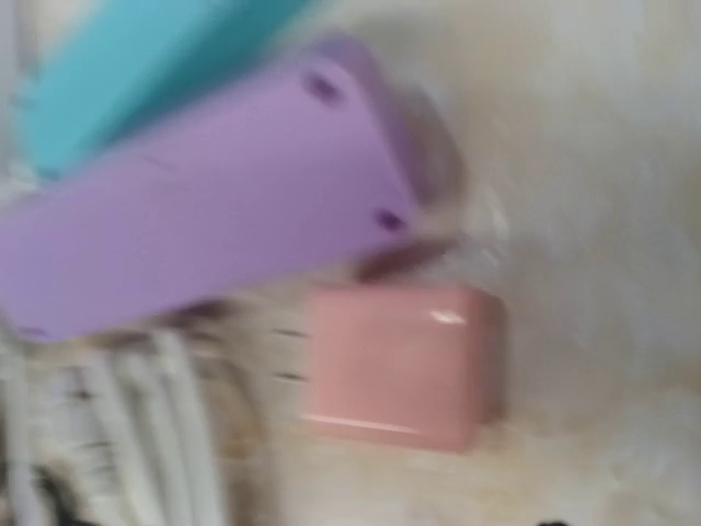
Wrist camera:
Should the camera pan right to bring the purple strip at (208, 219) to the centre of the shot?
no
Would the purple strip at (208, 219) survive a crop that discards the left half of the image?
no
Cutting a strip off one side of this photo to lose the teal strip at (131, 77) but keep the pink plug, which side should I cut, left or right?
left
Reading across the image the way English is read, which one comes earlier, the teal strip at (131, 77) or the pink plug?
the teal strip
